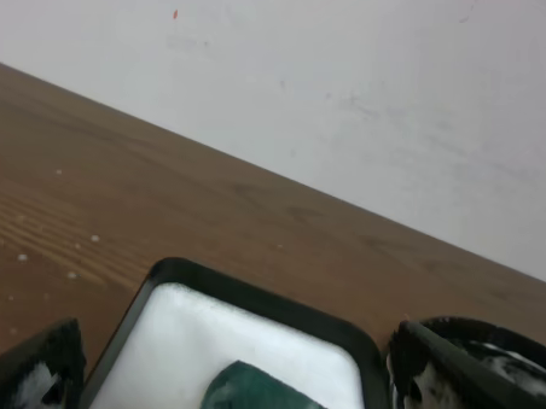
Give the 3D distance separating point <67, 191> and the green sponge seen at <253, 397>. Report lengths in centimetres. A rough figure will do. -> Around 28 cm, point to point.
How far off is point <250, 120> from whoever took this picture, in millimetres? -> Approximately 583 mm.
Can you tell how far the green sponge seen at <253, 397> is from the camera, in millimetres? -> It's about 242 mm away.
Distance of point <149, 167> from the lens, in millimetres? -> Roughly 487 mm from the viewpoint.
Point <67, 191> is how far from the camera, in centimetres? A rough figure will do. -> Looks like 38 cm.
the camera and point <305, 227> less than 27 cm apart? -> Nope.
